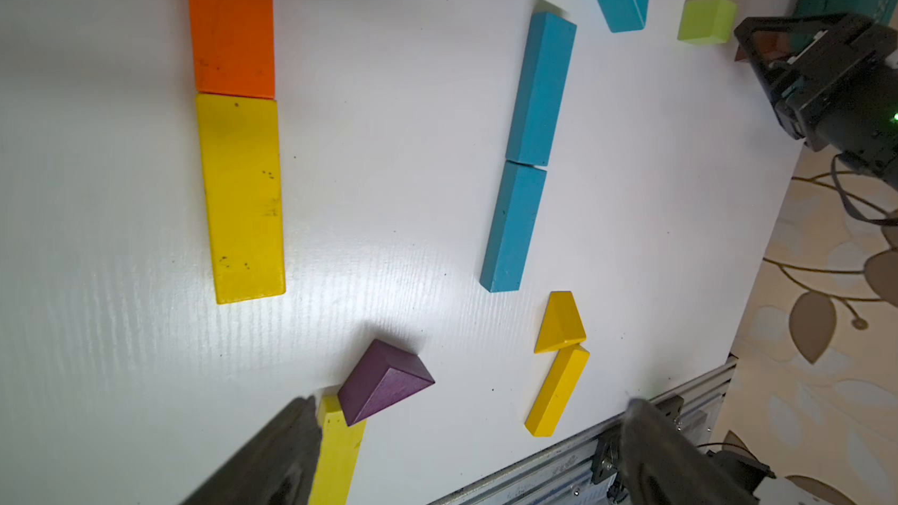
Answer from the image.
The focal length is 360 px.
The left-right offset of the small green wooden cube located at x=707, y=21 with respect to the end effector is 19.8 cm right.
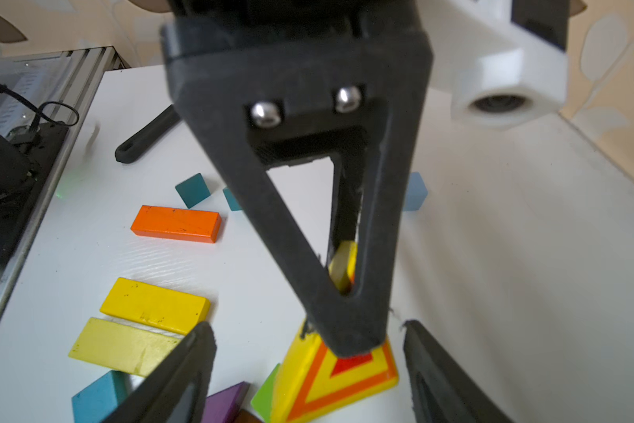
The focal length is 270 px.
The left-right offset of the yellow bar located at x=145, y=304 with respect to the end effector is 14.6 cm left.
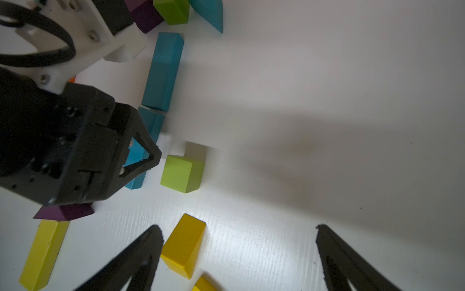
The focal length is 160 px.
The left-right offset of the green cube located at x=183, y=171 with respect to the end effector is 5.2 cm left.
